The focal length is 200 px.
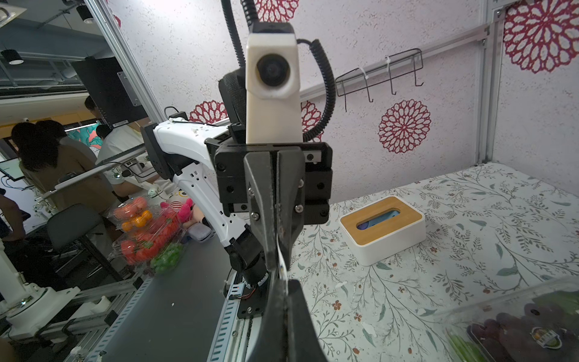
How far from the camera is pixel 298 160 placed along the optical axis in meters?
0.143

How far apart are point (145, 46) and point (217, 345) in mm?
795

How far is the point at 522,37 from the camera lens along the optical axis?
1.674 ft

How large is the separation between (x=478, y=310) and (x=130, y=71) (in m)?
1.001

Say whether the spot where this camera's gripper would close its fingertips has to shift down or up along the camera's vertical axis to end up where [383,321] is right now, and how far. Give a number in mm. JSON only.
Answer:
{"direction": "down", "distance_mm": 200}

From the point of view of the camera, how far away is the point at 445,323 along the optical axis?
0.345m

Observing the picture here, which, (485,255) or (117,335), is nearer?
(485,255)

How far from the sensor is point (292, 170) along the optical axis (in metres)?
0.138

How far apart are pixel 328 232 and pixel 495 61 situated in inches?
26.26

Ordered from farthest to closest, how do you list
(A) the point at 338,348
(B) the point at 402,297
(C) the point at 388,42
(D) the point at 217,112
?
(D) the point at 217,112, (C) the point at 388,42, (B) the point at 402,297, (A) the point at 338,348

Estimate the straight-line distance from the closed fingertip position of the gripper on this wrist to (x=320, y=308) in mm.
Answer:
408

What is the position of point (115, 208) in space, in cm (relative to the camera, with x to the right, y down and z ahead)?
(-59.6, 10.2, 70.0)

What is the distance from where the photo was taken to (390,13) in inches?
22.44

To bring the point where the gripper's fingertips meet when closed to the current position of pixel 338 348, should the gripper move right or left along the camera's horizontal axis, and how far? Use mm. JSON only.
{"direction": "right", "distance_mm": 92}

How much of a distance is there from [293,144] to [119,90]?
87.5 centimetres

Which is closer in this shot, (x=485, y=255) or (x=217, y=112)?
(x=485, y=255)

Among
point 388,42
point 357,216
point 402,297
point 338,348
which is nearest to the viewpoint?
point 338,348

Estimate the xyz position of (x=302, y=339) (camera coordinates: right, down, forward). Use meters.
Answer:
(0.005, 0.046, 0.062)

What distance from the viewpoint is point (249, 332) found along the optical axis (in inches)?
17.42

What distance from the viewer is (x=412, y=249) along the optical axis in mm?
481

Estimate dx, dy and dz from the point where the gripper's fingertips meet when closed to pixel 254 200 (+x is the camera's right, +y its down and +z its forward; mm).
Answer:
(-24, -35, 46)

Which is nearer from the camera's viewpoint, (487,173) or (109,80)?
(487,173)

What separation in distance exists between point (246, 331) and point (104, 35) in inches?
33.60

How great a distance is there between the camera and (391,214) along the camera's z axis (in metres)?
0.526

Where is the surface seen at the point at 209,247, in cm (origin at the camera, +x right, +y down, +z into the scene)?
(-29.2, 24.7, 76.1)

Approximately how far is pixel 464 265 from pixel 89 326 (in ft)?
3.312

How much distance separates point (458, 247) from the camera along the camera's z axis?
448 millimetres
